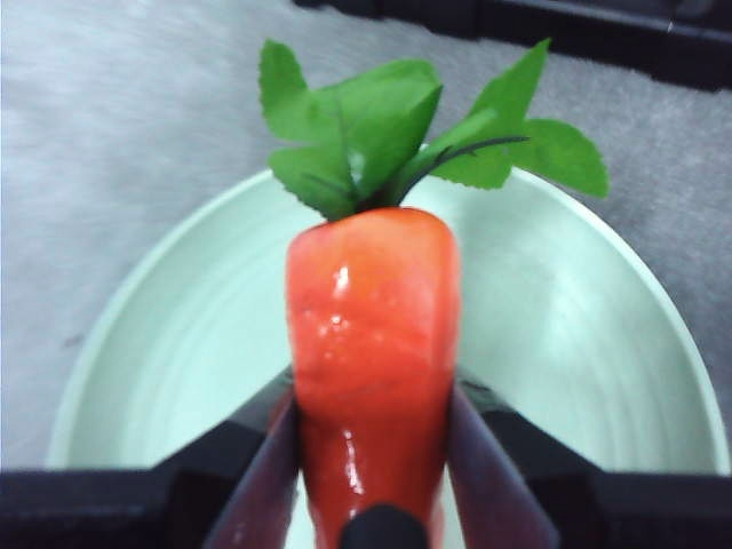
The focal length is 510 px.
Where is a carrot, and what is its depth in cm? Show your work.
Pixel: (372, 275)
Endpoints: (371, 211), (377, 502)
Apparent size = √((377 − 371)² + (502 − 211)²) = 291 px
Physical size ≈ 5.6 cm
Distance = focal length × physical size ÷ apparent size = 510 × 5.6 ÷ 291 = 9.8 cm
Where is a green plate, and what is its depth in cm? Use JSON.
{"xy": [573, 331], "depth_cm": 17.3}
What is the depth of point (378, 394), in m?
0.10
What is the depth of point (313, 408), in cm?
10.2
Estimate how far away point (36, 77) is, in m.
0.30
